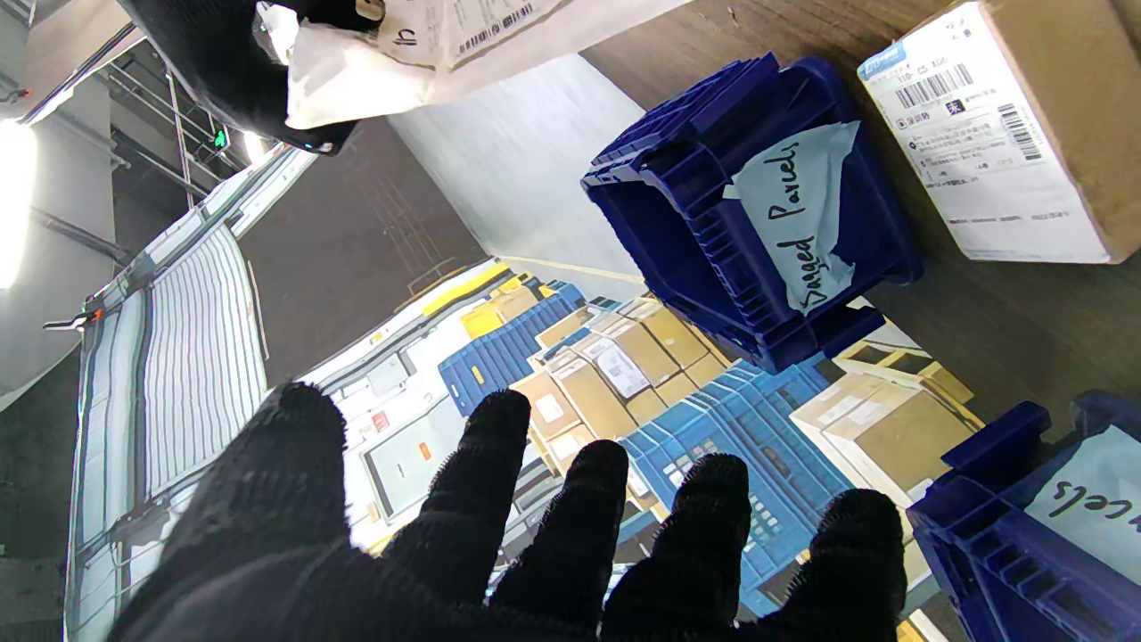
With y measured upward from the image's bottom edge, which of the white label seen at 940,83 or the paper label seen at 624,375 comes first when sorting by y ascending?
The paper label.
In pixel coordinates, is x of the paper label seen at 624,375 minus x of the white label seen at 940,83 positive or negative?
Negative.
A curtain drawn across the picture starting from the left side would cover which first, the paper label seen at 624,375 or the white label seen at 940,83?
The paper label.
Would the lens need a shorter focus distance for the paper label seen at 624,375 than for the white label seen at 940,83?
No.
